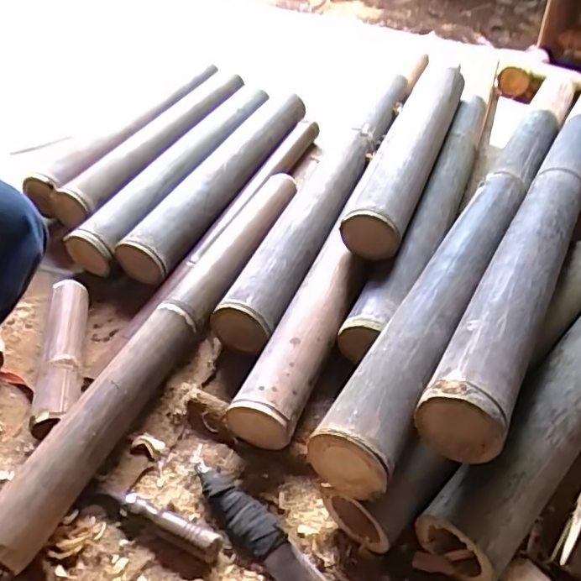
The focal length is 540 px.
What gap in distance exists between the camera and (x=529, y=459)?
0.494 metres

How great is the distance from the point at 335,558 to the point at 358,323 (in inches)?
9.71

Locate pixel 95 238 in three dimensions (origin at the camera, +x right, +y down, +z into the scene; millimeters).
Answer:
(-276, -73, 770)

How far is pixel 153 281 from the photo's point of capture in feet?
2.568

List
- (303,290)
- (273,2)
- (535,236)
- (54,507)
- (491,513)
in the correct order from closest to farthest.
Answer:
(491,513) < (54,507) < (535,236) < (303,290) < (273,2)

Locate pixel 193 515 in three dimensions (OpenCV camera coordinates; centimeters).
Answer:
(-9.7, 22.6, 54.7)

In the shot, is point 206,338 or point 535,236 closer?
point 535,236

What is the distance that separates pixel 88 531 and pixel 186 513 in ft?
0.312

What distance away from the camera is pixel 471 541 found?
448mm

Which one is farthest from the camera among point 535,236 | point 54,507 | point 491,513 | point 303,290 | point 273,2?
point 273,2

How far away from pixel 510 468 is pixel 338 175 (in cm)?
50.2

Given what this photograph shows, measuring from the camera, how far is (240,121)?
104.8cm

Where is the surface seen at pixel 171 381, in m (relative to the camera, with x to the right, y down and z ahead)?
(-0.143, 0.109, 0.654)

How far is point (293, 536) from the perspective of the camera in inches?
20.70

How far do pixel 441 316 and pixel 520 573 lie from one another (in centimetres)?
24.0

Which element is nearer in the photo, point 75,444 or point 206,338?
point 75,444

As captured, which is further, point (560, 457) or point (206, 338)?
point (206, 338)

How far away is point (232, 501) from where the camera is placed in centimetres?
53.4

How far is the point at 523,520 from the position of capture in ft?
1.530

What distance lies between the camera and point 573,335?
61.7 centimetres

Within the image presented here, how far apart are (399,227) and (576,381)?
0.893 ft

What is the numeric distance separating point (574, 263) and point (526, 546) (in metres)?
0.357

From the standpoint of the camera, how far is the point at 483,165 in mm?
992
